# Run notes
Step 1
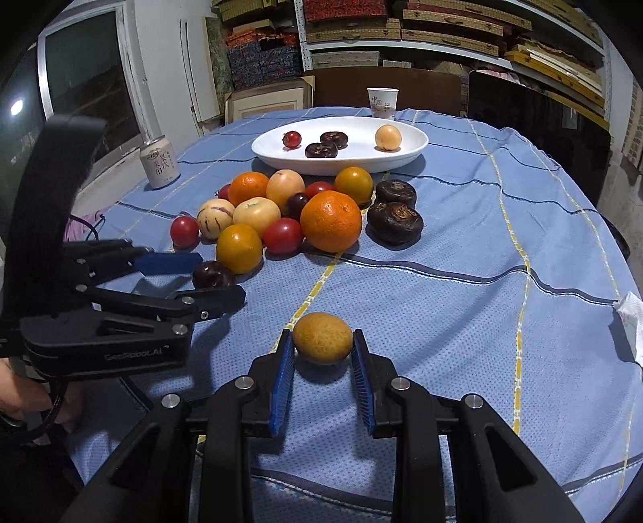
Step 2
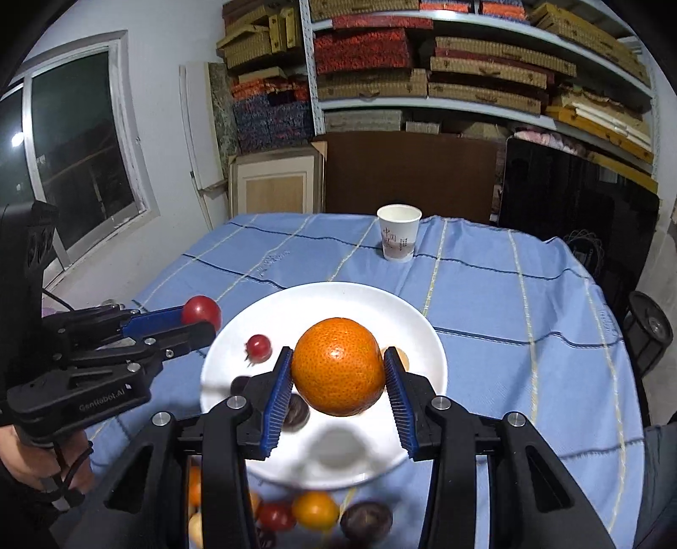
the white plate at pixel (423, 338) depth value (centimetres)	27.0
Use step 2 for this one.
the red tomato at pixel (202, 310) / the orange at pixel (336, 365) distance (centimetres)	10.8
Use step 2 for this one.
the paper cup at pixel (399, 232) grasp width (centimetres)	6.2
